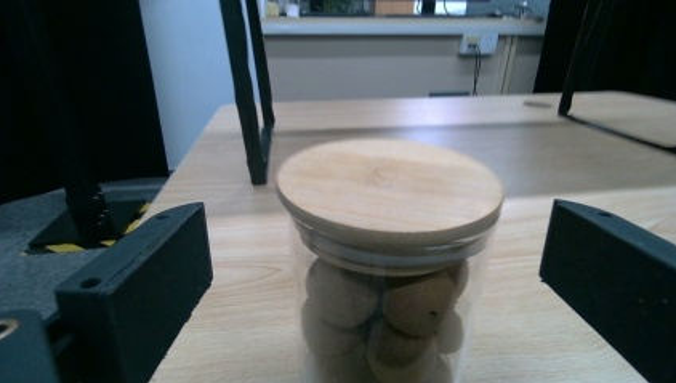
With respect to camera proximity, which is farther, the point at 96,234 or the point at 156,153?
the point at 156,153

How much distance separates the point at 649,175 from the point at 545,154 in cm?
9.8

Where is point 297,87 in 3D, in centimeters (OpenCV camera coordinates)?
(-19.5, -49.7, 166.3)

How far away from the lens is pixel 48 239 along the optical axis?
1.328 metres

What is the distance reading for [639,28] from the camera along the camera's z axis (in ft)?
4.420

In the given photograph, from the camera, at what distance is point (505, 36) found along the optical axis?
1677mm

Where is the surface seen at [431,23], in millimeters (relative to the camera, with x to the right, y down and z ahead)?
(435, -780, 1607)

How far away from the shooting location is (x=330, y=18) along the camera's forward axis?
1.600 meters

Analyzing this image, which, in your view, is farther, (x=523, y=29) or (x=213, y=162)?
(x=523, y=29)

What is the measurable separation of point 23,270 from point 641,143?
5.502 ft

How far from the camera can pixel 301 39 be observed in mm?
1574

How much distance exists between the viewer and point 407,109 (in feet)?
1.971

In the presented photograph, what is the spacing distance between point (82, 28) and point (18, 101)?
1.118 ft

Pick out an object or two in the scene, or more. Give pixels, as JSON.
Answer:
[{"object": "loose-looking wooden lid", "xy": [390, 188]}, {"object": "glass jar", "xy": [390, 265]}]

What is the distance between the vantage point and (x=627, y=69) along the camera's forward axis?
1.412 metres

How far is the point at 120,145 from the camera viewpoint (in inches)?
57.89

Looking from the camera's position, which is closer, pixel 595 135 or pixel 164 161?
pixel 595 135

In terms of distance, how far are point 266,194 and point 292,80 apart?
1.438 m
